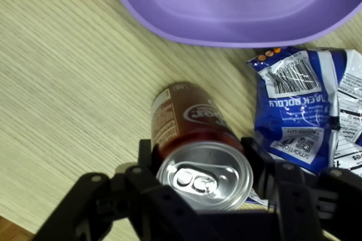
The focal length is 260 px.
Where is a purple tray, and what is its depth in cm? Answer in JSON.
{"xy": [238, 41], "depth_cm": 18.4}
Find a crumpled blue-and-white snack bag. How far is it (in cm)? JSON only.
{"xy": [296, 114], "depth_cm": 20.0}
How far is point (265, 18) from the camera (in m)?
0.201
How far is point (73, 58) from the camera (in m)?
0.216
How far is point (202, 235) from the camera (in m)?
0.073
